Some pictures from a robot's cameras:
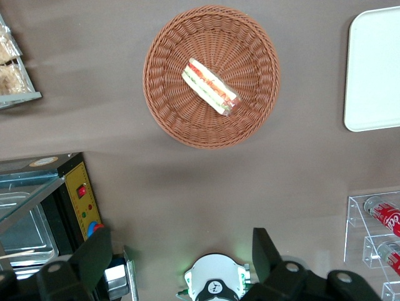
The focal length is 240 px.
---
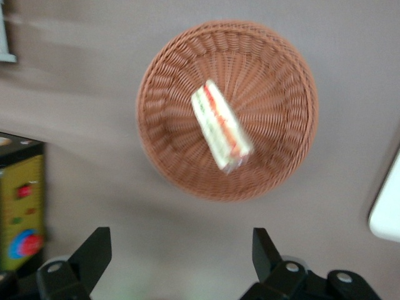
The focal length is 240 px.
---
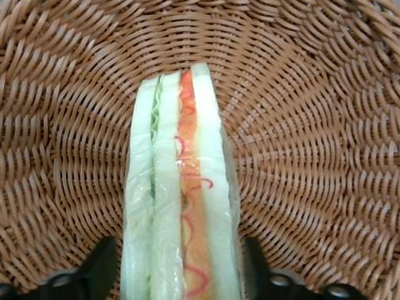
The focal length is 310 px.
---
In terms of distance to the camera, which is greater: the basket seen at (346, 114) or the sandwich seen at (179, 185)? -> basket
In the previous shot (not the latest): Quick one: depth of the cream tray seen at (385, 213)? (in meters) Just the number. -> 0.462
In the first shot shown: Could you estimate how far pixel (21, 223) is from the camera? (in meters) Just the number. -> 0.571
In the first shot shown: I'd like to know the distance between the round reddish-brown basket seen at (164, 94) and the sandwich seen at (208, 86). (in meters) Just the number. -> 0.131
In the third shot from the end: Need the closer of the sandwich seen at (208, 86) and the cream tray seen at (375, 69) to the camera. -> sandwich
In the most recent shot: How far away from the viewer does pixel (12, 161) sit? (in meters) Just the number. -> 0.205
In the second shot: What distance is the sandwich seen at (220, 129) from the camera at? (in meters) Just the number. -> 0.352
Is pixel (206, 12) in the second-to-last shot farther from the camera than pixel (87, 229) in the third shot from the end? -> no
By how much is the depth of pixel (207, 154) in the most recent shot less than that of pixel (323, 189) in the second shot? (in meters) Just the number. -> 0.320
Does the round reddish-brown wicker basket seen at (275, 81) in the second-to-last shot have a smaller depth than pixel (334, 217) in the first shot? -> yes
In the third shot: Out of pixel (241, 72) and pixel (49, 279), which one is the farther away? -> pixel (241, 72)
